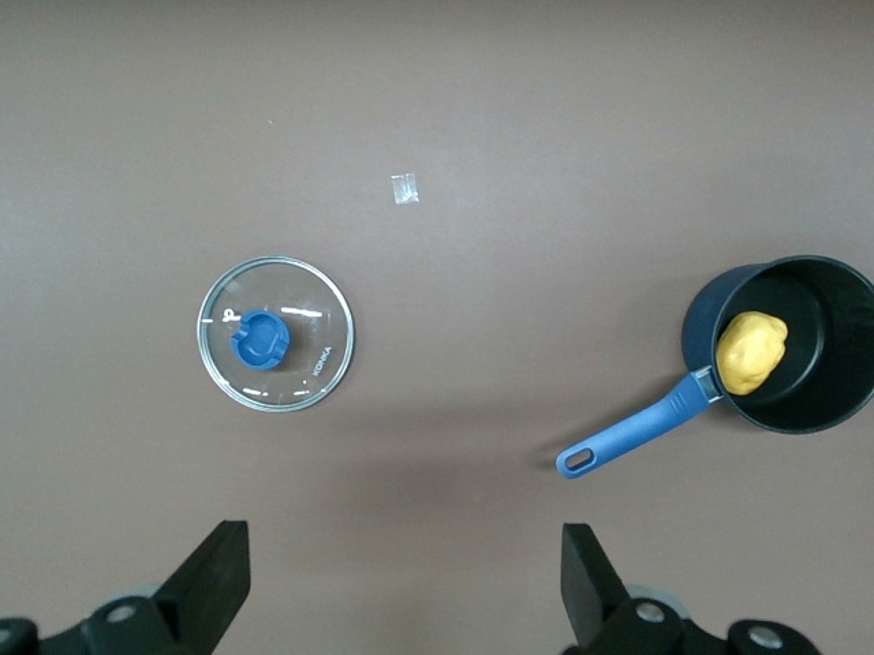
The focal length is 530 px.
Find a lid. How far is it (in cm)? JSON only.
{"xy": [275, 352], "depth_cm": 52.6}
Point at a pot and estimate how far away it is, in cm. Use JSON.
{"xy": [821, 396], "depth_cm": 55.1}
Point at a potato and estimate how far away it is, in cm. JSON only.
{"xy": [751, 351], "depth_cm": 53.6}
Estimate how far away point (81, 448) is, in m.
0.602
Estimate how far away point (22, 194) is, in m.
0.575
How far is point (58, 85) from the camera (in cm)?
56.3
